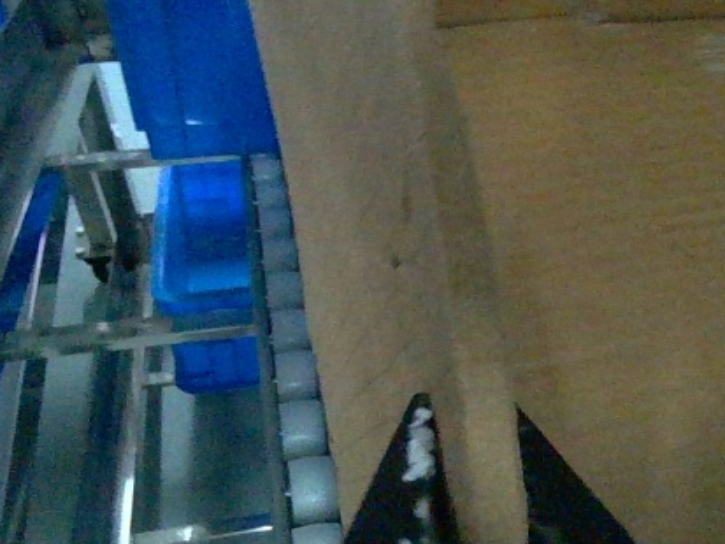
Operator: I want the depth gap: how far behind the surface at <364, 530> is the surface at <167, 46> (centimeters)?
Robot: 42.6 centimetres
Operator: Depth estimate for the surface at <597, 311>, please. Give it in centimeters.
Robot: 27.3 centimetres
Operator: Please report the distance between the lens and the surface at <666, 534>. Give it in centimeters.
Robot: 24.5 centimetres
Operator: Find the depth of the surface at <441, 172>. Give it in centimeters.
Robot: 7.6 centimetres
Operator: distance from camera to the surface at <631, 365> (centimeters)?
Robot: 26.6 centimetres
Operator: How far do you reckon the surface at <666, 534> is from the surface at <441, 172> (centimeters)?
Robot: 22.1 centimetres
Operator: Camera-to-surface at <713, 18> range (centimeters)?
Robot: 33.8 centimetres
